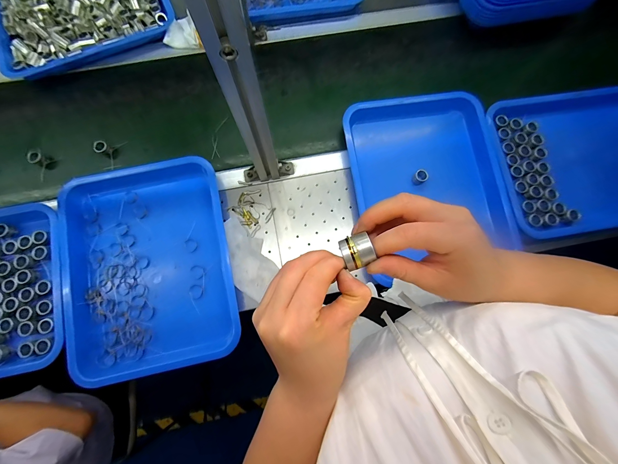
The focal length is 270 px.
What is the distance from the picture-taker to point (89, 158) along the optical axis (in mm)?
571

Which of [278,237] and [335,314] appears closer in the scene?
[335,314]

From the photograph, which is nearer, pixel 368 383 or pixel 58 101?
pixel 368 383

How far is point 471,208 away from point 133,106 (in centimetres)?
77.2

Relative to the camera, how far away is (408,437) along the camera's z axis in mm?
164

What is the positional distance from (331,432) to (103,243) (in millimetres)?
545

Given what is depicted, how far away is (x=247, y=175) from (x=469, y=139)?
0.480 metres

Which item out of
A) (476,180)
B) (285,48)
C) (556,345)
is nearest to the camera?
(556,345)

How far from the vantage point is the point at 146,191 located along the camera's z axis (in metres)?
0.546

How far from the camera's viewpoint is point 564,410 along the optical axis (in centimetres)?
15.0

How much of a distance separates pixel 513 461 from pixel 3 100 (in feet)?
3.204

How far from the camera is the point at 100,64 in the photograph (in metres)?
0.615

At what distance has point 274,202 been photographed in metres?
0.553

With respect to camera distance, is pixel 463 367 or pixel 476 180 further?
pixel 476 180

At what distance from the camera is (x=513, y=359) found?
0.175m

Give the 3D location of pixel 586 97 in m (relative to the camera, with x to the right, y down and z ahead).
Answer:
(0.598, -0.290, 0.583)

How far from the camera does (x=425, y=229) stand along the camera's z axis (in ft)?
0.613

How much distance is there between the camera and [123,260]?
51.6 centimetres

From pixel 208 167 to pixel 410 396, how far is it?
500 millimetres

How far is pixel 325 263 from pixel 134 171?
0.530 meters

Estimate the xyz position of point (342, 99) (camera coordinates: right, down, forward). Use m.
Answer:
(0.074, -0.294, 0.600)

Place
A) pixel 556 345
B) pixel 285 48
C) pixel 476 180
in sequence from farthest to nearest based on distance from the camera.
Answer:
pixel 285 48 > pixel 476 180 > pixel 556 345

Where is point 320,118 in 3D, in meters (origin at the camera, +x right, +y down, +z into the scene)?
(0.026, -0.251, 0.597)
